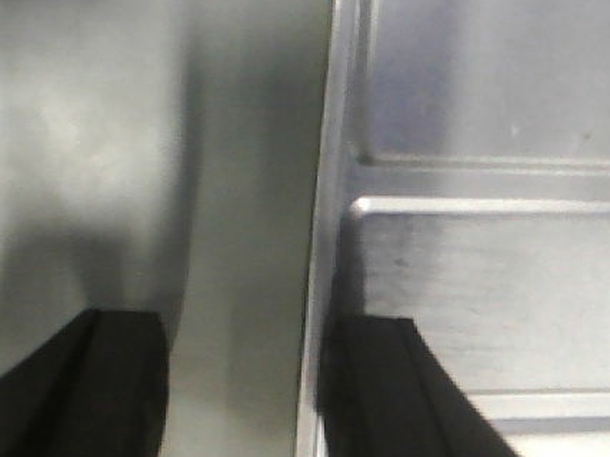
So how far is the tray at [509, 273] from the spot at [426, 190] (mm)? Just about 22 millimetres.
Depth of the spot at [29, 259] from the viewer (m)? Roughly 0.121 metres.
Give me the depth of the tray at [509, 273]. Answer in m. Estimated at 0.132 metres.
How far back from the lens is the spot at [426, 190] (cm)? Roughly 12.5 centimetres.
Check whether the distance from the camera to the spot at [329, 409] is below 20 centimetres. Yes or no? Yes
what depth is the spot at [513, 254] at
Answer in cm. It's roughly 13.1 centimetres from the lens.
